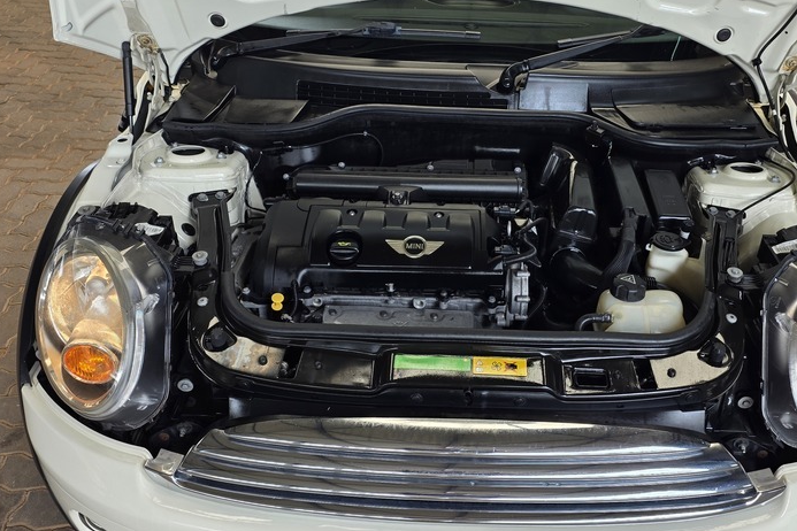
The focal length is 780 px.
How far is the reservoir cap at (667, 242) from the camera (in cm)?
152.2
